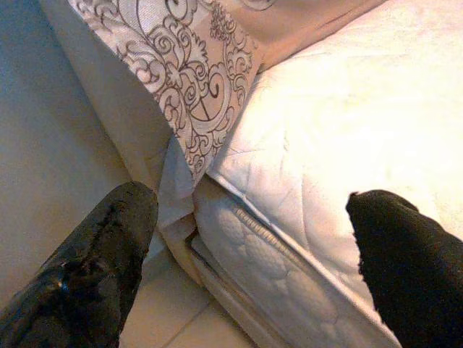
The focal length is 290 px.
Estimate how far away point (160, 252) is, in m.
0.834
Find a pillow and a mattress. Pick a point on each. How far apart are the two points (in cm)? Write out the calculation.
Pillow: pixel (76, 304), depth ≈ 5.7 cm
Mattress: pixel (359, 112), depth ≈ 36.9 cm
Difference across the image ≈ 21.4 cm
Depth difference = 36.9 - 5.7 = 31.2 cm
Straight-line distance = √(difference across the image² + depth difference²) = √(21.4² + 31.2²) = 37.8 cm
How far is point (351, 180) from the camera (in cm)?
31.2
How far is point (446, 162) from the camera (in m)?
0.305
